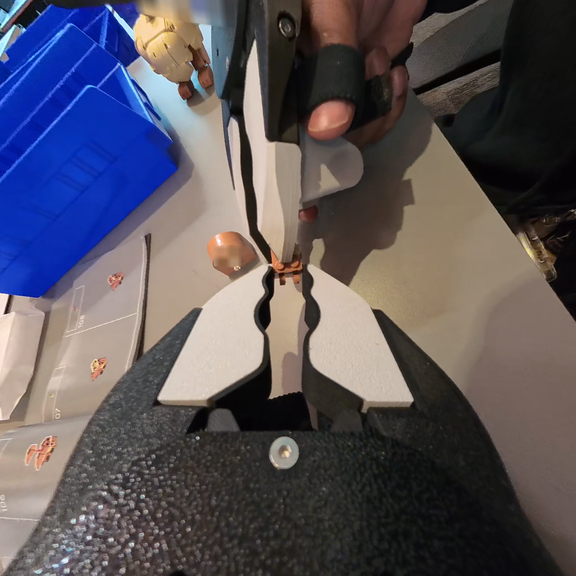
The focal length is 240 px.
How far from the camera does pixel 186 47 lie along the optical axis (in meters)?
0.279

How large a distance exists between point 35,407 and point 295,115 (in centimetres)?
38.0

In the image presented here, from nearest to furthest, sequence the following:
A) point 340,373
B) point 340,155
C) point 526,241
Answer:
1. point 340,373
2. point 340,155
3. point 526,241

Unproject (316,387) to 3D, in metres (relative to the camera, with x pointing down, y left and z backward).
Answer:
(0.029, -0.008, -0.070)

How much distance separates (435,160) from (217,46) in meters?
0.157

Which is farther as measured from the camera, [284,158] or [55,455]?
[55,455]

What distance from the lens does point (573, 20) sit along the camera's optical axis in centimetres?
11.9

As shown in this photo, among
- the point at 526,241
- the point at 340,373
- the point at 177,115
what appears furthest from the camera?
the point at 177,115

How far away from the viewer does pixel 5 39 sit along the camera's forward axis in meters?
1.948

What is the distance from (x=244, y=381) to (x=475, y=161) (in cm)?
24.1

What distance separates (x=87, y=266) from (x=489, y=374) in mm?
405

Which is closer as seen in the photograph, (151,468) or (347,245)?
(151,468)

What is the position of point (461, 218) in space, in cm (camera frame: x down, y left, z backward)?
(-4.5, -11.2, -15.5)

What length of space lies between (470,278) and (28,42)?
95.8 centimetres

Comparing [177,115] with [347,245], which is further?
[177,115]

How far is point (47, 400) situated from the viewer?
24.7 cm

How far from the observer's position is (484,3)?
0.984 ft

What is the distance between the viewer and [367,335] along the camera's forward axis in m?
0.082

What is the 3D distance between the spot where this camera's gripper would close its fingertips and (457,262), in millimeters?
105

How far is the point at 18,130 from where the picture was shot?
0.335 m

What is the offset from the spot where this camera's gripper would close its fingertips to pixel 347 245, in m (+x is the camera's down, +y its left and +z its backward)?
(-0.021, -0.045, -0.038)

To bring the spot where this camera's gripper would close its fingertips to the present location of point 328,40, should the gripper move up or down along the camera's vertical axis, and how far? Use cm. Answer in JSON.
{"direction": "up", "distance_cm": 9.6}

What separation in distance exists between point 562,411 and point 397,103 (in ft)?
0.614

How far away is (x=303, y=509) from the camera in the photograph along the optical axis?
0.042 m

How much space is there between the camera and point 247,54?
0.357 ft

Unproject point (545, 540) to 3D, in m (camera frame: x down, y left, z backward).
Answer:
(0.108, -0.110, -0.103)

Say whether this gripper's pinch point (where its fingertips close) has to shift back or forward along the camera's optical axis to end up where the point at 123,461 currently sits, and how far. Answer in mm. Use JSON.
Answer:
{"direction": "back", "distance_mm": 92}
